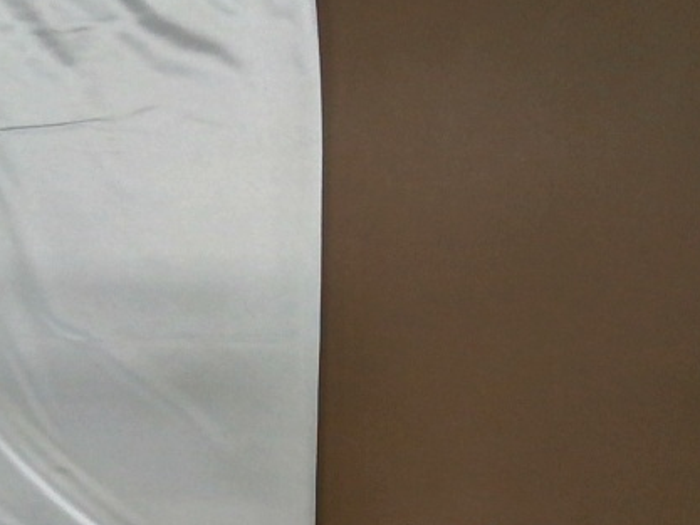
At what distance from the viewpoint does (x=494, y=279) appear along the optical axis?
23.91 inches

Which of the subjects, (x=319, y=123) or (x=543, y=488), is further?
(x=543, y=488)

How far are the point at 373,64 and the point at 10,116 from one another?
327mm

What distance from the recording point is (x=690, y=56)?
59.2 centimetres

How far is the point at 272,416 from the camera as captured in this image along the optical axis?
61.2 centimetres

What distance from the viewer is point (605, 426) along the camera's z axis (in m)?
0.63

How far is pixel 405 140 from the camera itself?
59.1cm

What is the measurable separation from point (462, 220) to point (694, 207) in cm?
21.1

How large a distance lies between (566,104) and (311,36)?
233mm

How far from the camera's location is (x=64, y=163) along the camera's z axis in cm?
58.1

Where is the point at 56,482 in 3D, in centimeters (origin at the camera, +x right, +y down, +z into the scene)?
(-29.0, 21.6, 61.2)

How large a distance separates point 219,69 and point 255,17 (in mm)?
54

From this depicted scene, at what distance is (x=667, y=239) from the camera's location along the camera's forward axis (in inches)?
23.97

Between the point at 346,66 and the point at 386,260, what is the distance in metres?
0.18

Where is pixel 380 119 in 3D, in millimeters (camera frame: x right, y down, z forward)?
(26, -126, 589)

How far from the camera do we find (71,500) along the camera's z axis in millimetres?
615

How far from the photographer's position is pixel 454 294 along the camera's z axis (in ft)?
1.99

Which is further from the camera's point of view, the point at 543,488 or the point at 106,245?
the point at 543,488

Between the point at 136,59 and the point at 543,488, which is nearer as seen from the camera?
the point at 136,59

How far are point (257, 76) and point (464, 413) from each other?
36.5cm

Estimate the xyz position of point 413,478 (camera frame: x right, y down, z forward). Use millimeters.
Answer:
(62, 212, 626)
